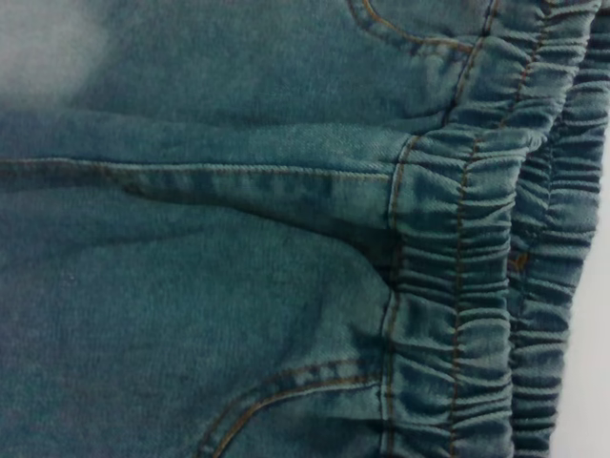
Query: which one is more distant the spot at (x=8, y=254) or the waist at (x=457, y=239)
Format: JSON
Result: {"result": "spot at (x=8, y=254)"}
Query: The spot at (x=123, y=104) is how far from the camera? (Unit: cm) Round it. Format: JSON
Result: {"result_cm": 30}
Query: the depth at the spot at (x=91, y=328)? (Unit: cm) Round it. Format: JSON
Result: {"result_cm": 25}
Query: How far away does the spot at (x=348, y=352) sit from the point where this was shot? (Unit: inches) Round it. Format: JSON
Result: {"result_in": 8}
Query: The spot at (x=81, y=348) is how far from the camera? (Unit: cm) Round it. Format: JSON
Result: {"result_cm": 25}
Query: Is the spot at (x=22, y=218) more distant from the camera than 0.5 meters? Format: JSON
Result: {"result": false}
